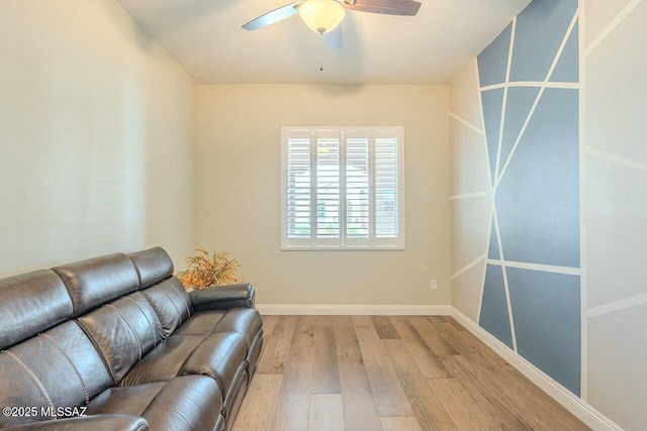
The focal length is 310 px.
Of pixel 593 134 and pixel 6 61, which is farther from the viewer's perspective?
pixel 593 134

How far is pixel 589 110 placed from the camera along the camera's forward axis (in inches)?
79.0

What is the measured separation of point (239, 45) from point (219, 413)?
3.20 meters

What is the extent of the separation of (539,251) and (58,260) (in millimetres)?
3414

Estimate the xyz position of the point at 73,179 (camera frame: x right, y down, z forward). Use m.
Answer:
(-1.68, -0.24, 2.09)

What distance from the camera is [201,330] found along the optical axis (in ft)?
7.52

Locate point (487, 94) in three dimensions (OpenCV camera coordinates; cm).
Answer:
(171, -126, 325)

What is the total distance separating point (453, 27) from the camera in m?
2.91

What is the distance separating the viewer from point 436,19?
2.77 meters

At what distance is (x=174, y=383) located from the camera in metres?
1.45

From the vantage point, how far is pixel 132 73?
2746mm

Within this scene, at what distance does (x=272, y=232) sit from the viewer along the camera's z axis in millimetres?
4168

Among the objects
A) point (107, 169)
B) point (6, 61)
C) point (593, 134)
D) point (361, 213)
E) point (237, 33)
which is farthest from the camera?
point (361, 213)

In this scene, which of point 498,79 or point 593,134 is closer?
point 593,134

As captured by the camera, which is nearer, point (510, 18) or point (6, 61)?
point (6, 61)

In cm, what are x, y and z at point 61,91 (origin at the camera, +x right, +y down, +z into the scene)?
(-166, -79, 197)

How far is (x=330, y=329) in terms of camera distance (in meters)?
3.62

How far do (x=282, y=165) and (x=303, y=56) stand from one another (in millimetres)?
1352

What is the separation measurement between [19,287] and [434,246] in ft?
13.0

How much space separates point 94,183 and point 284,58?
227 cm

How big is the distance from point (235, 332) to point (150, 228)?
1585 mm

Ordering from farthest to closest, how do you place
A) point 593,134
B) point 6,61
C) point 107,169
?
point 107,169, point 593,134, point 6,61

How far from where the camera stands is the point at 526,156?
2.62 metres
